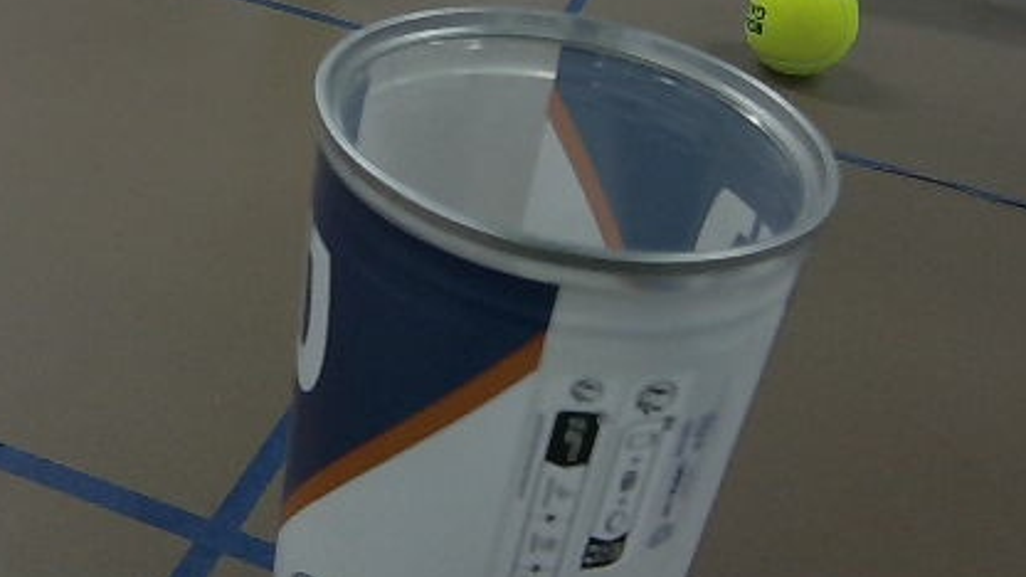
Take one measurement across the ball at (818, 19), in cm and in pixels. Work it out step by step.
Real span: about 6.5 cm
Edge pixels: (748, 19), (857, 19)
Span in the image = 857 - 748 = 109 px
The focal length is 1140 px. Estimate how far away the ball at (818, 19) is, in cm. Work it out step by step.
Distance from the camera = focal length * real span / span in the image = 1140 * 6.5 / 109 = 68.0 cm
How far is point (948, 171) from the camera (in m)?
0.648
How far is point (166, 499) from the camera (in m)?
0.372
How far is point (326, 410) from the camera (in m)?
0.175
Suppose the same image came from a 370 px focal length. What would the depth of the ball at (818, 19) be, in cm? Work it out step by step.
Distance from the camera = focal length * real span / span in the image = 370 * 6.5 / 109 = 22.1 cm
